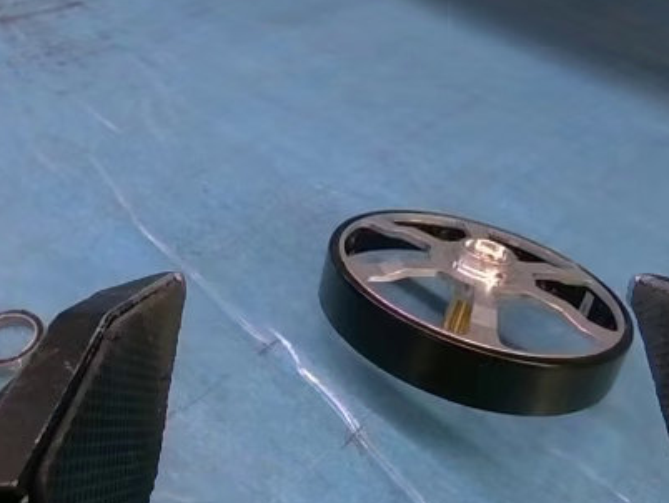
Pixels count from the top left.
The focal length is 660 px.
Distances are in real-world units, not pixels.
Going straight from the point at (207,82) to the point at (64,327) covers 0.238 m.
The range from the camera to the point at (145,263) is 0.206 m.
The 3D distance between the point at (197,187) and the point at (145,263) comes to 0.045 m.
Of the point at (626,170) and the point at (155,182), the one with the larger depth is the point at (626,170).
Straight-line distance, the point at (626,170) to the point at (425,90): 0.102 m.
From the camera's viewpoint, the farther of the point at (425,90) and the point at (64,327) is the point at (425,90).
